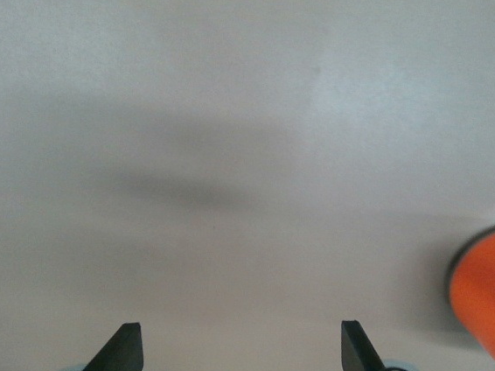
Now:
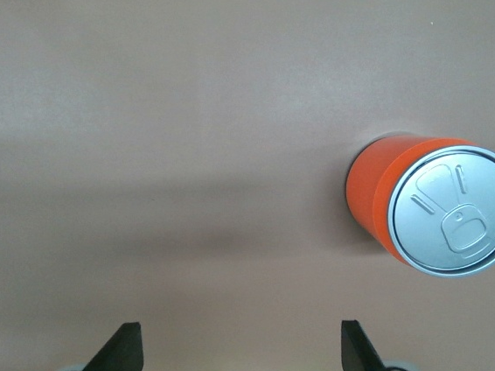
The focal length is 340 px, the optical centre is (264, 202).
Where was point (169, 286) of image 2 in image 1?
[206, 331]
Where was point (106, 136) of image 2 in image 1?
[172, 142]
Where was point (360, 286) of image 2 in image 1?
out of view
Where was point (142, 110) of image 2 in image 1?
[228, 120]
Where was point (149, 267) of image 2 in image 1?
[187, 305]
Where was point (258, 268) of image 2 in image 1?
[318, 333]
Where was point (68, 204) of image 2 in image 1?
[104, 212]
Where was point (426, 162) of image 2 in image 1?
out of view
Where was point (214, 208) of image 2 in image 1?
[286, 257]
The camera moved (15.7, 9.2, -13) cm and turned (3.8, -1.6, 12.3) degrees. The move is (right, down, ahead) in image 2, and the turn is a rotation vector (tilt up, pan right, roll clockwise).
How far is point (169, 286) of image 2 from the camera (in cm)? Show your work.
Match in image 1: (206, 331)
Lens distortion: small
Without the rotation = (206, 331) rotated by (-3.8, 1.6, -12.3) degrees = (246, 366)
Shift in y = 366 - 286 = 80 px
Pixels from centre = 366 - 202 = 164 px
Depth = (focal length · move down - pixels from centre · move ahead) / shift = (340 · 9.2 - 164 · (-13)) / 80 = (3128 - (-2132)) / 80 = 5260 / 80 = 65.8 cm
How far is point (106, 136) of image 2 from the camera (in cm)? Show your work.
Match in image 1: (172, 142)
Lens distortion: small
Without the rotation = (172, 142) rotated by (-3.8, 1.6, -12.3) degrees = (175, 185)
Shift in x = 175 - 106 = 69 px
Pixels from centre = 175 - 264 = -89 px
Depth = (focal length · move right - pixels from centre · move ahead) / shift = (340 · 15.7 - (-89) · (-13)) / 69 = (5338 - 1157) / 69 = 4181 / 69 = 60.6 cm
